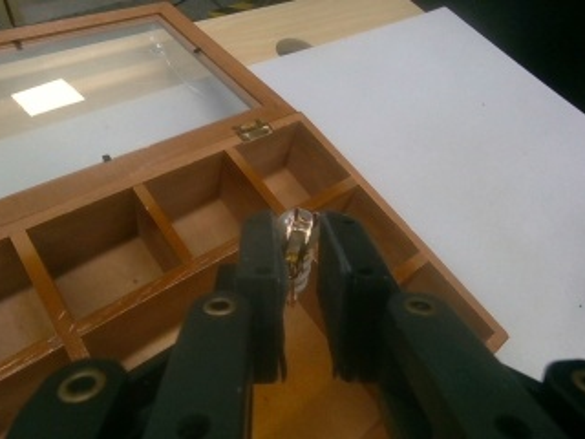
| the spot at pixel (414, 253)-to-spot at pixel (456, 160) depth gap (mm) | 134 |
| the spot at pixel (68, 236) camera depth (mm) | 209 |
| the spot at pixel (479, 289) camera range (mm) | 312 |
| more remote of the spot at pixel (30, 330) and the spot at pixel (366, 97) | spot at pixel (366, 97) |
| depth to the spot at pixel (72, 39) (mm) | 308 |
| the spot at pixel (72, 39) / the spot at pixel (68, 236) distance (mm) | 193 |
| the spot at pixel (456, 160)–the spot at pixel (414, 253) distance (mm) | 173 |
